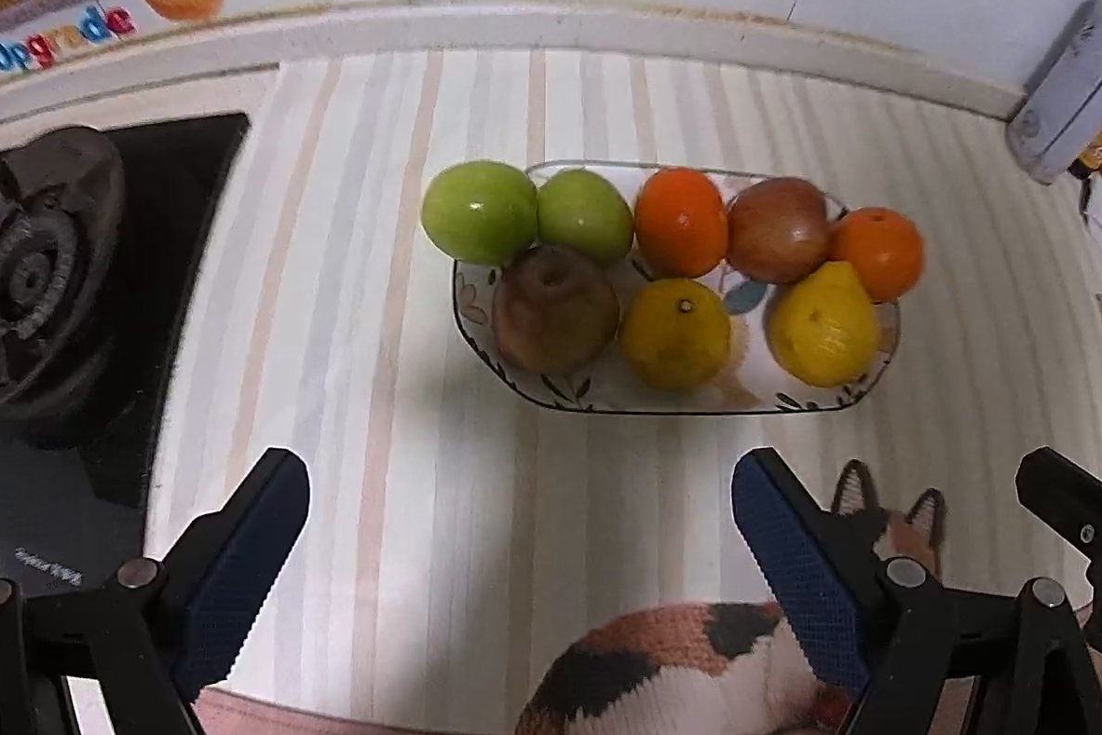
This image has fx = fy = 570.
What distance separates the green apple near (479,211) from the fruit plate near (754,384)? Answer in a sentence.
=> The vector from the green apple near (479,211) to the fruit plate near (754,384) has a length of 18.0 centimeters.
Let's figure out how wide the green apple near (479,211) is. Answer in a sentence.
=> The breadth of the green apple near (479,211) is about 5.9 centimeters.
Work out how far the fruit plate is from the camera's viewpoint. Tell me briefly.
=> The depth at the fruit plate is 30.3 centimeters.
